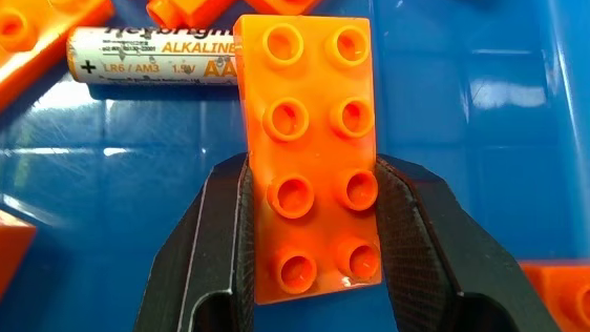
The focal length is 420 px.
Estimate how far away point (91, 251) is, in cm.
10.5
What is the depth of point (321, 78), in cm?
9.2
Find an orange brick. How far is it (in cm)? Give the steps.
Location: (303, 67)
Edge pixels: (301, 17), (318, 293)
Span in pixels = sqrt((318 - 301)**2 + (293 - 17)**2) = 277 px
True span ~ 6.0 cm
Depth = focal length * true span / span in pixels = 420 * 6.0 / 277 = 9.1 cm
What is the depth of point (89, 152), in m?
0.110
